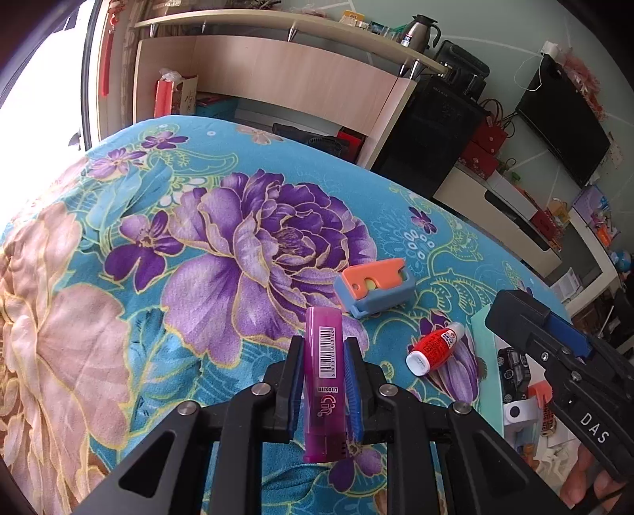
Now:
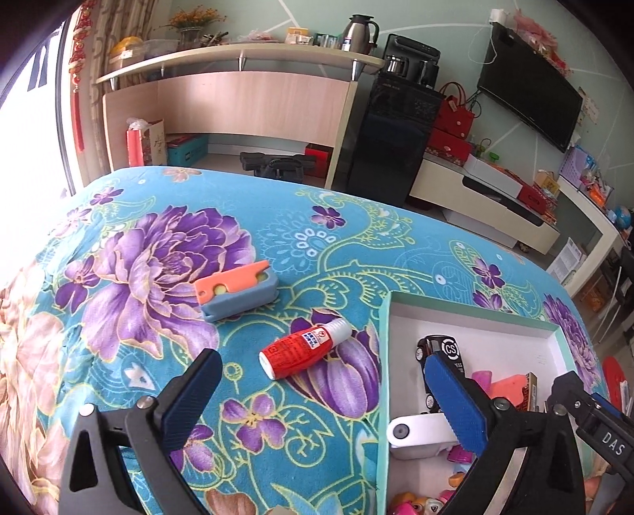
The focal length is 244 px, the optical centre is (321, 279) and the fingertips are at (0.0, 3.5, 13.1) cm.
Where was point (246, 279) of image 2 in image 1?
[392, 276]
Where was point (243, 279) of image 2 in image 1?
[389, 276]
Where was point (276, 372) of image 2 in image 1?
[430, 370]
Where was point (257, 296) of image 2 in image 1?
[402, 295]
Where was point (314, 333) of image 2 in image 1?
[448, 334]
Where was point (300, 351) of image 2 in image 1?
[444, 351]
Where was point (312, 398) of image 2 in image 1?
[442, 390]
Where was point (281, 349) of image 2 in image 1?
[433, 348]
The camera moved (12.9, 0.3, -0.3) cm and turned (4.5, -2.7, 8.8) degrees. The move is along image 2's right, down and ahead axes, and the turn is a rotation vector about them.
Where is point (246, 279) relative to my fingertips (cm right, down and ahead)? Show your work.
Same point in image 1: (392, 276)
Lens distortion: small
Corrected for the turn = (392, 276) rotated by (-4.5, 2.7, -8.8) degrees = (405, 283)
Disparity in x = 405 - 246 = 159 px
Pixels from centre = 405 - 321 = 84 px
Depth = (focal length · move right - pixels from centre · move ahead) / disparity = (244 · 12.9 - 84 · (-0.3)) / 159 = (3147.6 - (-25.2)) / 159 = 3172.8 / 159 = 20.0 cm
Right of the camera ≈ -6.4 cm
Down from the camera ≈ 0.0 cm
Offset = (right, down, depth) - fingertips = (-6.4, 0.0, 20.0) - (0.0, 3.5, 13.1) = (-6.4, -3.5, 6.9) cm
Between the fingers? no
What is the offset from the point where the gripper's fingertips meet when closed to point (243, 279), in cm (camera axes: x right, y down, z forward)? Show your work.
Same point in image 1: (389, 276)
Lens distortion: small
Corrected for the turn = (389, 276) rotated by (-4.5, 2.7, -8.8) degrees = (402, 284)
Disparity in x = 402 - 243 = 159 px
Pixels from centre = 402 - 321 = 81 px
Depth = (focal length · move right - pixels from centre · move ahead) / disparity = (244 · 12.9 - 81 · (-0.3)) / 159 = (3147.6 - (-24.3)) / 159 = 3171.9 / 159 = 19.9 cm
Right of the camera ≈ -6.6 cm
Down from the camera ≈ 0.0 cm
Offset = (right, down, depth) - fingertips = (-6.6, 0.0, 19.9) - (0.0, 3.5, 13.1) = (-6.6, -3.5, 6.8) cm
Between the fingers? no
